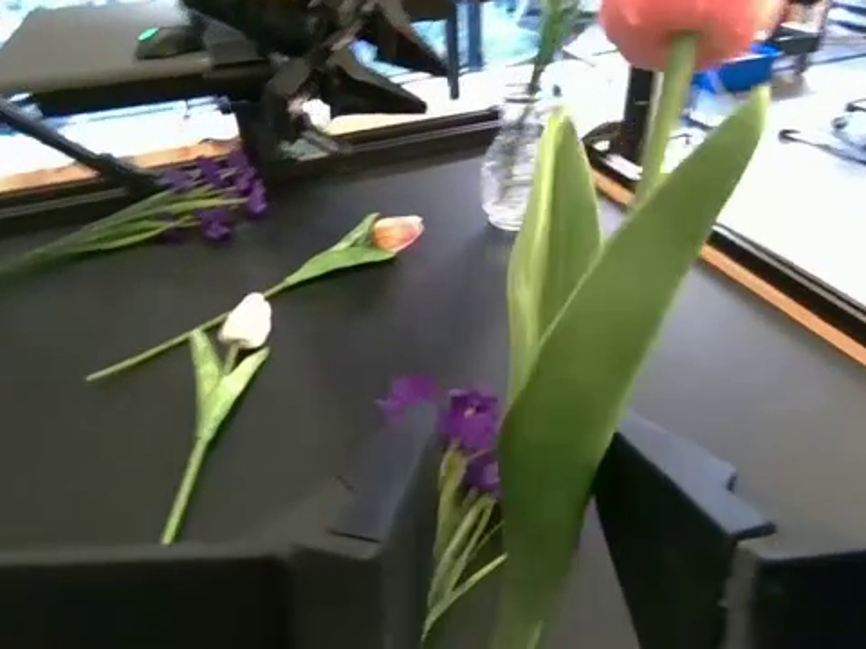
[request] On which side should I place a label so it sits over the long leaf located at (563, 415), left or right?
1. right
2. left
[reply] 1.
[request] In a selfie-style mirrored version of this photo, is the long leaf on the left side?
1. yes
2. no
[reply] 1.
